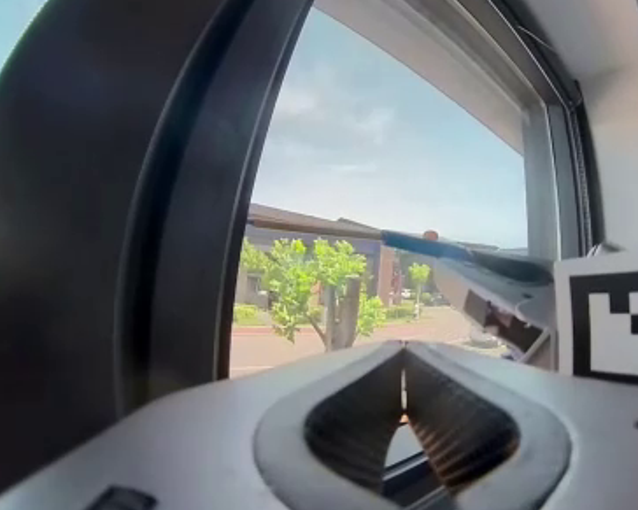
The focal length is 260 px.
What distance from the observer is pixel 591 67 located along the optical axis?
14.80 inches

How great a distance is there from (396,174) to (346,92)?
0.176 metres

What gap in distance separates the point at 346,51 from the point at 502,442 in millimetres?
527

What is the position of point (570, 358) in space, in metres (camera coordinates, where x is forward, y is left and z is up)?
(0.081, -0.104, -0.052)

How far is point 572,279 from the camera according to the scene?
0.256 ft

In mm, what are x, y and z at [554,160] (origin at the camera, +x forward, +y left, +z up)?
(527, -665, 260)

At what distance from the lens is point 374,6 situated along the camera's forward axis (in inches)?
14.74

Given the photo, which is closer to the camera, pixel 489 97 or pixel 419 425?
pixel 419 425

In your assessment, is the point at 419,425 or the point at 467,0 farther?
the point at 467,0

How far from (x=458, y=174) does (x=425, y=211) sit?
134mm

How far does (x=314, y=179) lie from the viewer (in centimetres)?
40.8

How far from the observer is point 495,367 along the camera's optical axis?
74mm

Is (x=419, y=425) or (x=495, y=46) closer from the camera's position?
(x=419, y=425)

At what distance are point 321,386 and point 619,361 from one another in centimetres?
11.4

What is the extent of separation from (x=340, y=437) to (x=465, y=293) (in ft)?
0.452

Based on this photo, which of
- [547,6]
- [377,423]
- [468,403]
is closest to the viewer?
[468,403]

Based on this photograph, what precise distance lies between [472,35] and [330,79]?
386 millimetres

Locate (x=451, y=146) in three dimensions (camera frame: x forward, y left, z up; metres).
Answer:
(0.495, -0.282, 0.238)

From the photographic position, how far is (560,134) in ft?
1.662

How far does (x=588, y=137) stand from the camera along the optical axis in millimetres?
459

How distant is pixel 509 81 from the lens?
1.651 ft

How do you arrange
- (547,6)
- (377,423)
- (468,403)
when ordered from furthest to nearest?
(547,6) > (377,423) > (468,403)

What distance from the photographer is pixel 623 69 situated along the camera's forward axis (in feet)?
1.021
